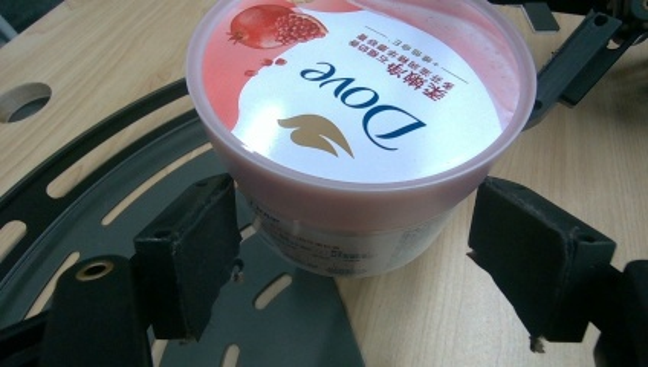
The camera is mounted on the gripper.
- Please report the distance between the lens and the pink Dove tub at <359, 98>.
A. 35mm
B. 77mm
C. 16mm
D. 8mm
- B.
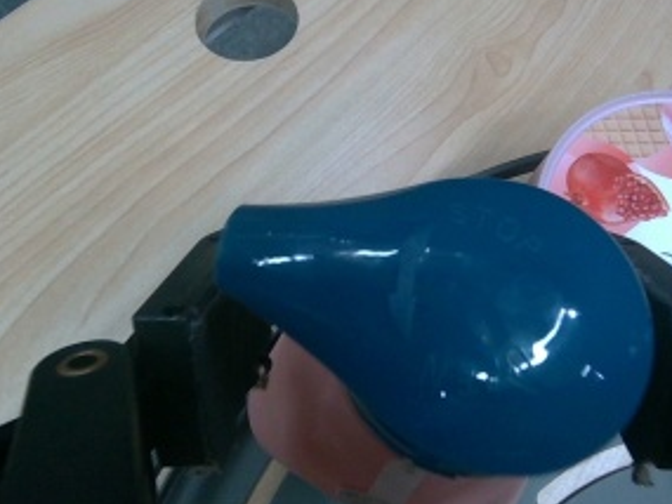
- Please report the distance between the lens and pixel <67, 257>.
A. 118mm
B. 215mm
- B.
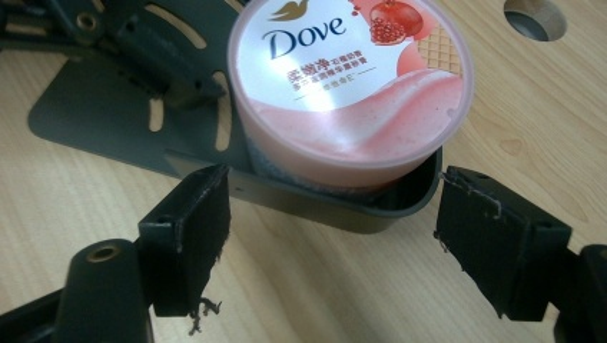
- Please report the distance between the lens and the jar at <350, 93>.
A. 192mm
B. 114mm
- B.
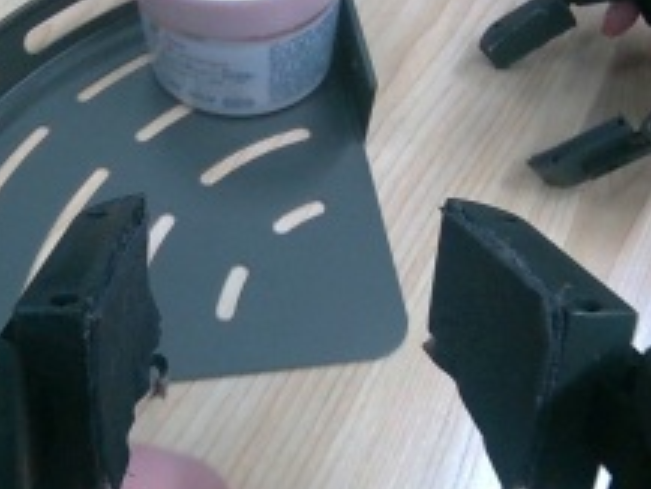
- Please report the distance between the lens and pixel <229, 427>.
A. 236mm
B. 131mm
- A.
